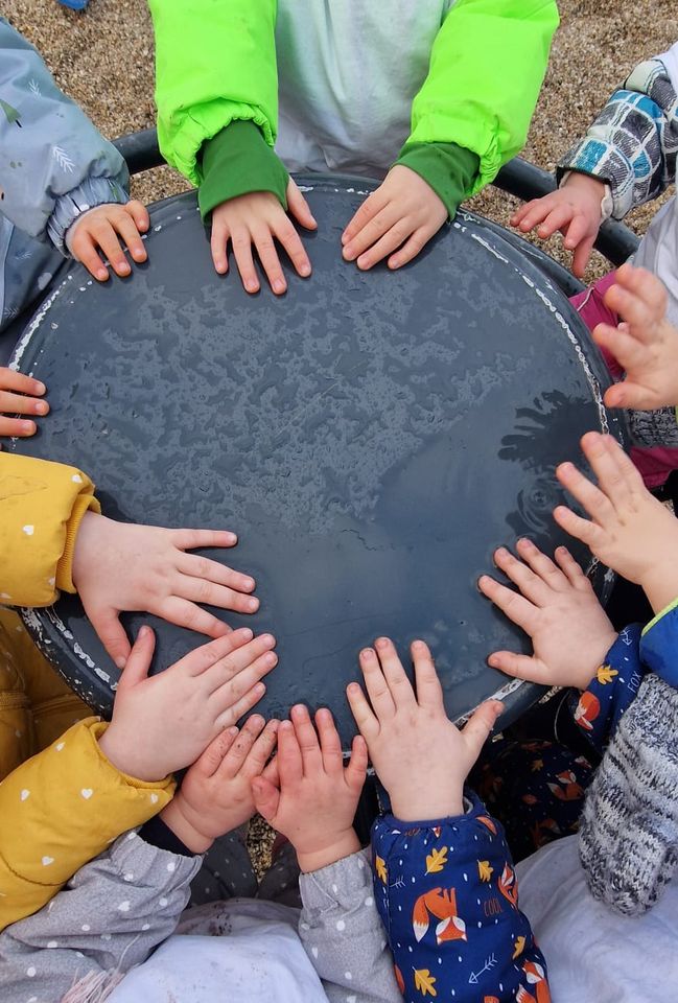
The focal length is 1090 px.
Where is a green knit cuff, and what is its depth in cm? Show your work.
Pixel: (239, 167)
Opposite edges: (197, 191), (272, 148)
Size in the image = √((272 − 197)² + (191 − 148)²) = 86 px
True size ≈ 6.0 cm
Distance from the camera = focal length × true size / size in the image = 1090 × 6.0 / 86 = 76.0 cm
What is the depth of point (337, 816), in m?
0.754
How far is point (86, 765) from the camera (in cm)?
72.3
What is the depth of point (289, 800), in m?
0.746
